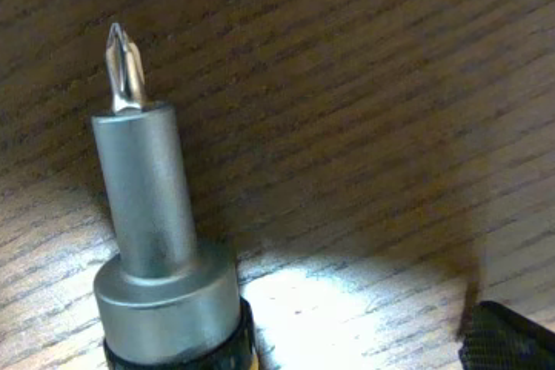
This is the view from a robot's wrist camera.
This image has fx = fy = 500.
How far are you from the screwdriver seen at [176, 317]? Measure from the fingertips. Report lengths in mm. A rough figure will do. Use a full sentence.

The straight-line distance between the gripper tips and the screwdriver seen at [176, 317] is 29 mm.

